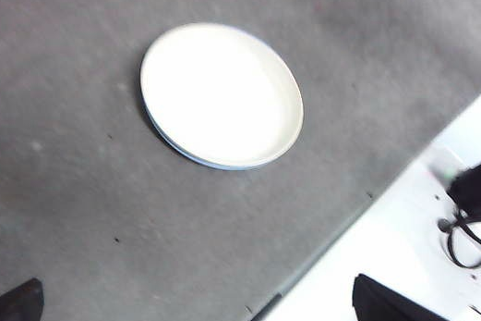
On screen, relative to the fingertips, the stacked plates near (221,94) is higher.
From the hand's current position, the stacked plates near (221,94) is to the right.
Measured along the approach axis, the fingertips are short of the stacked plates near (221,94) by 43 centimeters.
